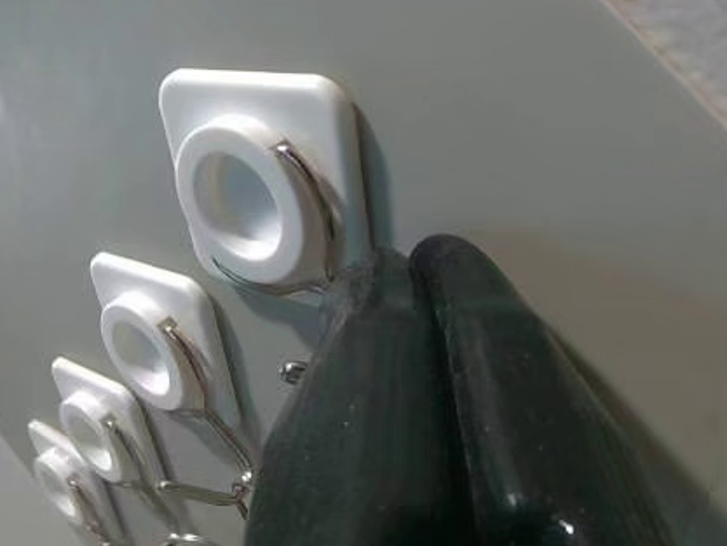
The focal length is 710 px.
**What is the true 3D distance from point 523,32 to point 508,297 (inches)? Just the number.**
1.3

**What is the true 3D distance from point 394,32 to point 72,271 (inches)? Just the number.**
5.3

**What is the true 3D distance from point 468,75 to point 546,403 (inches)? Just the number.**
1.8

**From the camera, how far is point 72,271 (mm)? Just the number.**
193

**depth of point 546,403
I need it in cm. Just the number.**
6.4

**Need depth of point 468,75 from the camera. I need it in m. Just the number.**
0.089

